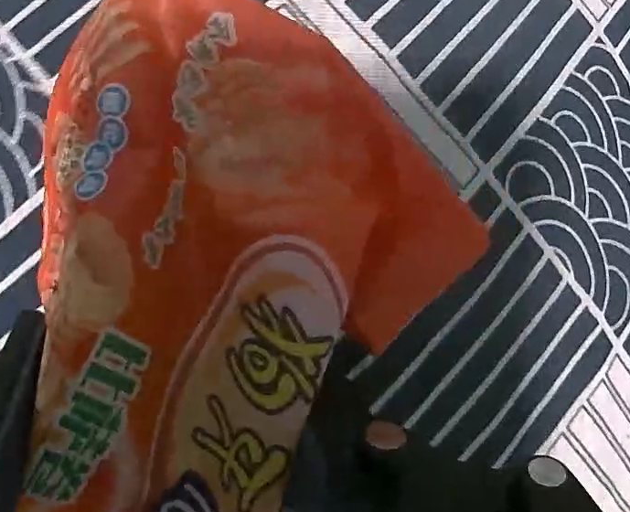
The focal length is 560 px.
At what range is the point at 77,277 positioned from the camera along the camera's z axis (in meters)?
0.088

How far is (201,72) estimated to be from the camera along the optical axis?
0.312 feet

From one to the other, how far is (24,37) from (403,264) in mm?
106

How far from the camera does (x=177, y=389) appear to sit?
0.303ft

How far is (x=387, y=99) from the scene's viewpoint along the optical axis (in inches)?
5.76

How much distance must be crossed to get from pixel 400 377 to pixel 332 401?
0.052 meters

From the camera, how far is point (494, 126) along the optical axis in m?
0.156

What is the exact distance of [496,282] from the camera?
154 millimetres

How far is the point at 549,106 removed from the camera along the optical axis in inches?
6.36

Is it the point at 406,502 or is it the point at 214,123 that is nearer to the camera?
the point at 406,502

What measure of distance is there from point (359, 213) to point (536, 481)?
54mm

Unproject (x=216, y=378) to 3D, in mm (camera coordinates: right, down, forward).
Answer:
(-16, 21, 93)

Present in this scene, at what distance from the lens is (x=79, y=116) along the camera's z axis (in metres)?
0.093

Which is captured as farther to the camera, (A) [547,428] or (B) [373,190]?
(A) [547,428]

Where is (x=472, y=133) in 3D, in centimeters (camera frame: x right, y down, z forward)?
(4.6, -3.3, 15.4)

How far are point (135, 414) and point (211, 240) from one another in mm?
32

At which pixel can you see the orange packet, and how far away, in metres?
(226,164), 0.094 metres

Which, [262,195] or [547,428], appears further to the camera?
[547,428]
